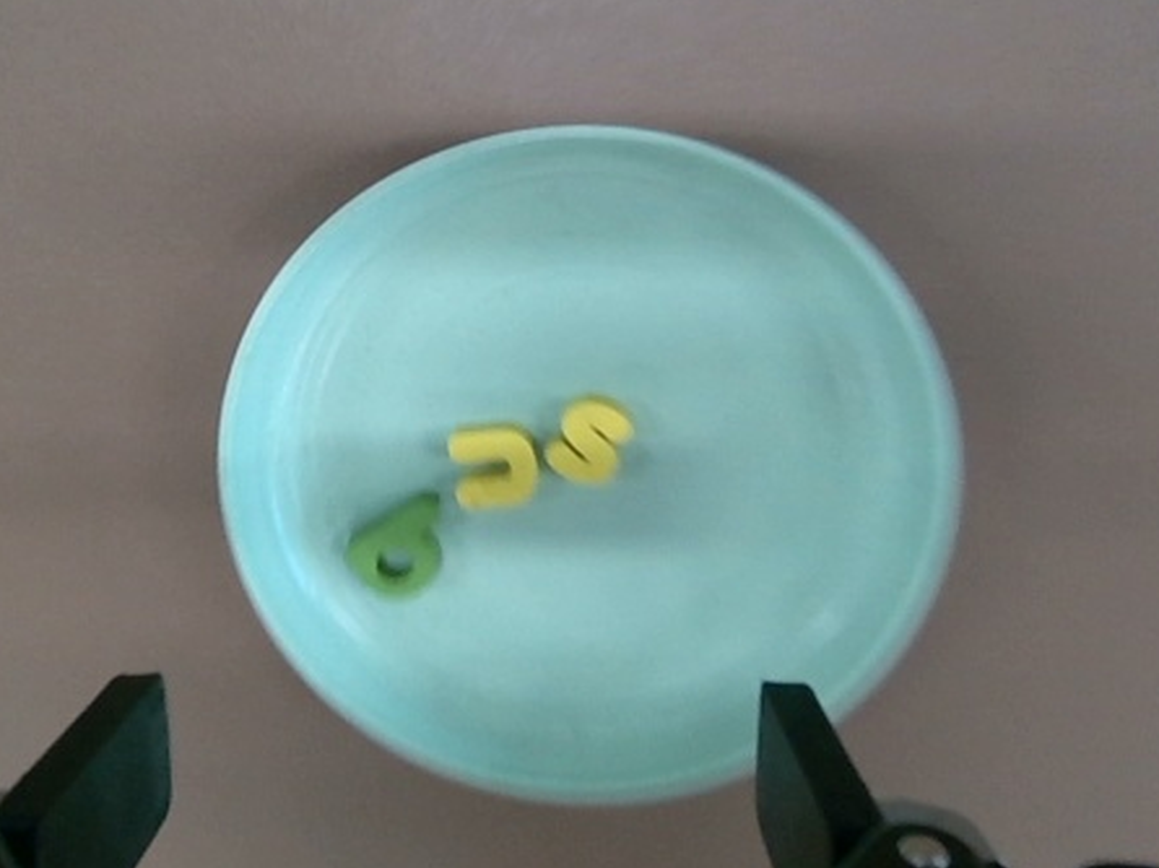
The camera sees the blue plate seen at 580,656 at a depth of 30.9 centimetres.
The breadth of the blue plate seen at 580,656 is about 19.9 centimetres.
